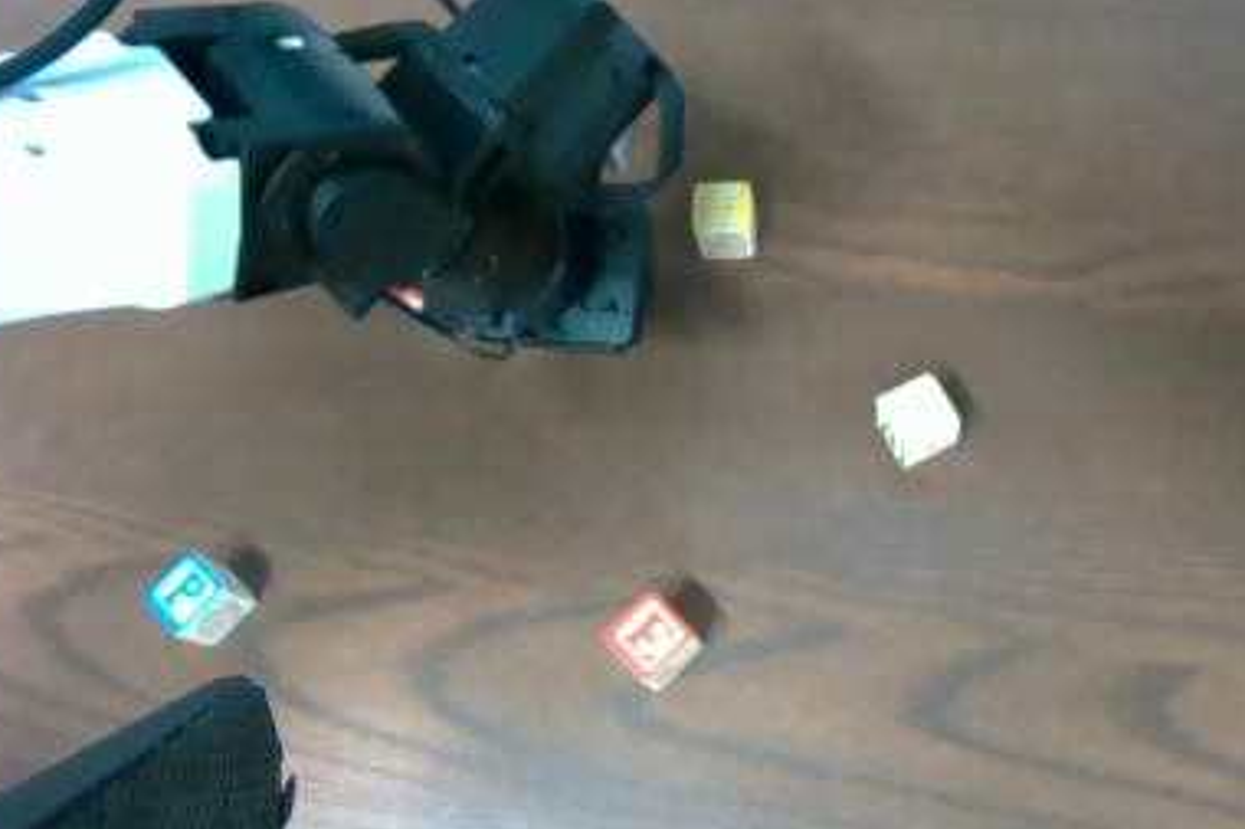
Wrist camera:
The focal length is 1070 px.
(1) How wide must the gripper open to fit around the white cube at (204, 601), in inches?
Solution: 1.5 in or so.
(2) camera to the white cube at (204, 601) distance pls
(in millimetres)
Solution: 499 mm from the camera.
